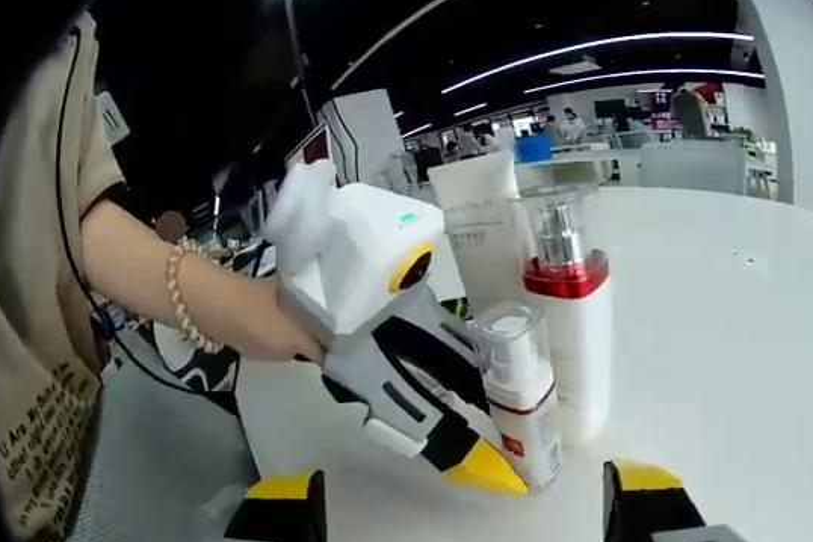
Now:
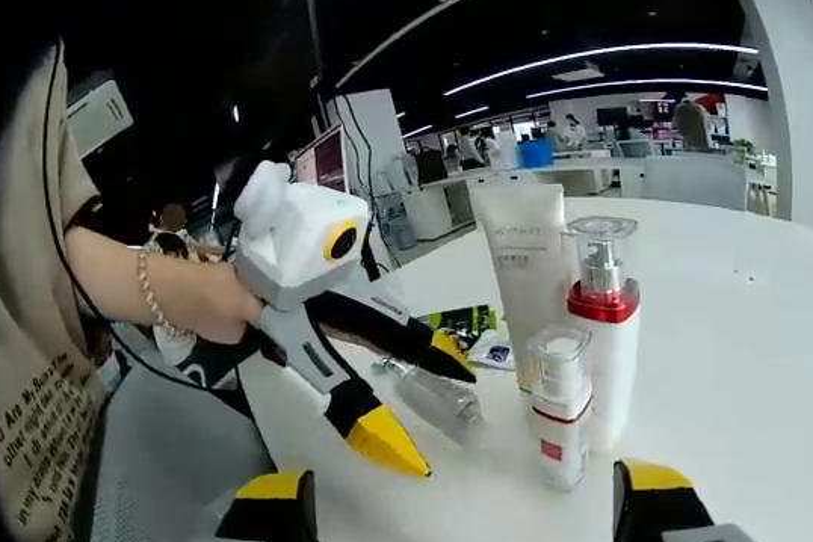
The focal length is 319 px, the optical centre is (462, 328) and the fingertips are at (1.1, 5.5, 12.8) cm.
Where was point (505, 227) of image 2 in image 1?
[459, 203]
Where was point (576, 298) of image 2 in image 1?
[534, 273]
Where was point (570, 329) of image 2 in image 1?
[520, 306]
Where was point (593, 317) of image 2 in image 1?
[553, 294]
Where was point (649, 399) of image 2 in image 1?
[633, 388]
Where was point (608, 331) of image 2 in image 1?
[570, 308]
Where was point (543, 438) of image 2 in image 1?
[503, 433]
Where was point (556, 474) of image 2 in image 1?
[523, 473]
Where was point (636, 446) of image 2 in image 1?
[617, 438]
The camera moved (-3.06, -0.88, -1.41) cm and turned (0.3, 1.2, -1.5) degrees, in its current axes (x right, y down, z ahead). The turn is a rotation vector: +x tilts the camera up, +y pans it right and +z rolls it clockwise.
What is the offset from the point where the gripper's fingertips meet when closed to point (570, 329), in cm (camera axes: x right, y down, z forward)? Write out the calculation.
Same point in image 1: (520, 306)
Lens distortion: small
Without the rotation = (520, 306) rotated by (-0.3, -1.2, 1.5) degrees = (514, 309)
Parallax in x = 514 − 570 = -56 px
Pixels from centre = 514 − 462 = 52 px
Depth = (focal length × move right − pixels from centre × move ahead) / parallax = (319 × (-3.06) − 52 × (-1.41)) / (-56) = (-976.14 − (-73.32)) / (-56) = -902.82 / (-56) = 16.1 cm
Right of the camera ≈ 5.7 cm
Down from the camera ≈ 0.1 cm
From the fingertips = (right, down, depth) − fingertips = (5.7, 0.1, 16.1) − (1.1, 5.5, 12.8) = (4.6, -5.4, 3.3) cm
Between the fingers? no
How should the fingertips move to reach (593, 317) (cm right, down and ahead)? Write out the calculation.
Same point in image 1: (553, 294)
Lens distortion: too large to triangulate
Estimated depth ≈ 16.0 cm
Right of the camera ≈ 6.9 cm
Down from the camera ≈ -0.6 cm
From the fingertips = (right, down, depth) − fingertips = (6.9, -0.6, 16.0) − (1.1, 5.5, 12.8) = (5.8, -6.1, 3.2) cm
Between the fingers? no
